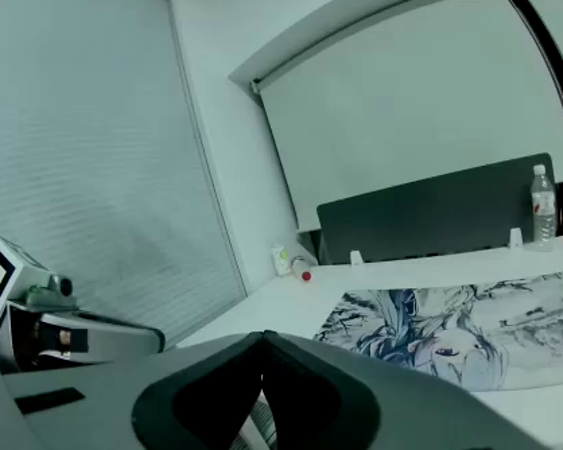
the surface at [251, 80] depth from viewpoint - 37.7 inches.
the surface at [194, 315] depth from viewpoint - 23.2 inches.
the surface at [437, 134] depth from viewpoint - 24.9 inches.
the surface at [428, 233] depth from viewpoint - 22.7 inches.
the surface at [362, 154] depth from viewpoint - 31.6 inches.
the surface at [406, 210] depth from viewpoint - 23.7 inches.
